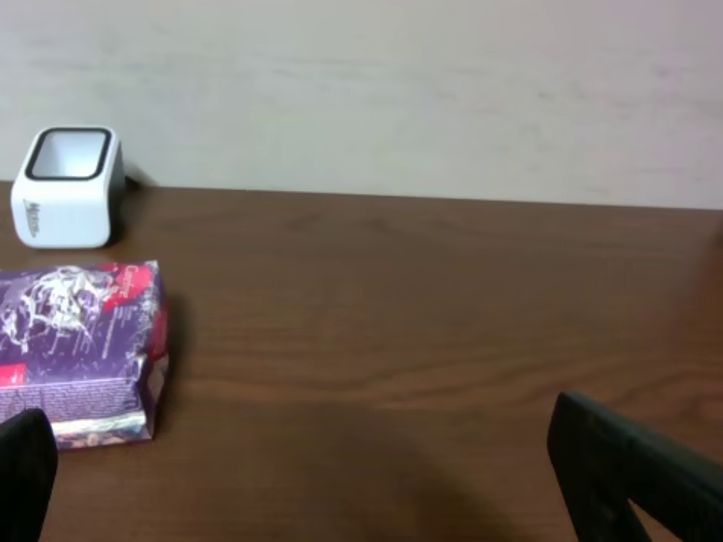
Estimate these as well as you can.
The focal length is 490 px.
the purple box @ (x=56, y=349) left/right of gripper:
left
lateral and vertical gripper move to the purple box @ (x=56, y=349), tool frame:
13 centimetres left and 8 centimetres down
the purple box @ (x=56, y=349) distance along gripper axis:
15 centimetres
